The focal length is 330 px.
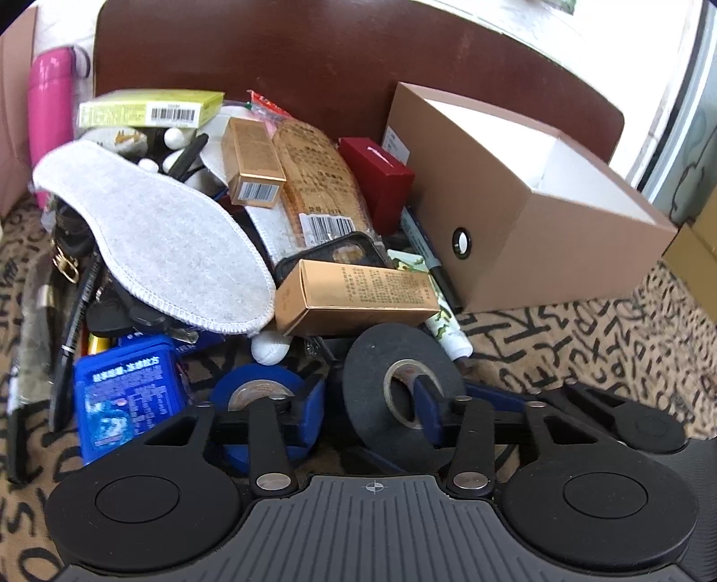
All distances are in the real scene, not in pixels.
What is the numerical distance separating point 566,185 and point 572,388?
420 mm

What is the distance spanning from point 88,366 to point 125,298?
0.123ft

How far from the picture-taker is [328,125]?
0.36 m

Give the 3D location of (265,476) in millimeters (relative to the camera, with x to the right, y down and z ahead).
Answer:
(-23, 37, 62)

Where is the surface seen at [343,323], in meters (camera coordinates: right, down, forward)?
(-0.013, 0.008, 0.151)

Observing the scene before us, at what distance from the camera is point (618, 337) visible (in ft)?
0.96

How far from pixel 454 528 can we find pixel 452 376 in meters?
0.12

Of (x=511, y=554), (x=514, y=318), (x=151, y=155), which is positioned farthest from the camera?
(x=514, y=318)

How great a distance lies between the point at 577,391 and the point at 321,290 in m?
0.15

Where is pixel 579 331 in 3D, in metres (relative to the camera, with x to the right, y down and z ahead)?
(0.202, 0.027, 0.280)

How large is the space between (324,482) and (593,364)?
28.8 centimetres

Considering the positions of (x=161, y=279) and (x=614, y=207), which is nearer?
(x=161, y=279)

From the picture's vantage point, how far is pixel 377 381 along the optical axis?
0.458 ft

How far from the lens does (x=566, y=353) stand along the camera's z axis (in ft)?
0.84

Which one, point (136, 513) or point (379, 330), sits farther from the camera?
point (379, 330)

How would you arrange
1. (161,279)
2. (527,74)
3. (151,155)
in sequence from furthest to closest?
1. (527,74)
2. (151,155)
3. (161,279)

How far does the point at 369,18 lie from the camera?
0.899 feet

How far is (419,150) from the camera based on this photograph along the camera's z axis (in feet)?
0.99

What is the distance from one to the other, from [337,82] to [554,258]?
30.3cm

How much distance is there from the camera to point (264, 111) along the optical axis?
247mm

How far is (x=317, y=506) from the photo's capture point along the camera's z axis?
0.176 ft

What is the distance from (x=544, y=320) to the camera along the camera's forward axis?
280 millimetres

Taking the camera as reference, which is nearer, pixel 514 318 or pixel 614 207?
pixel 514 318
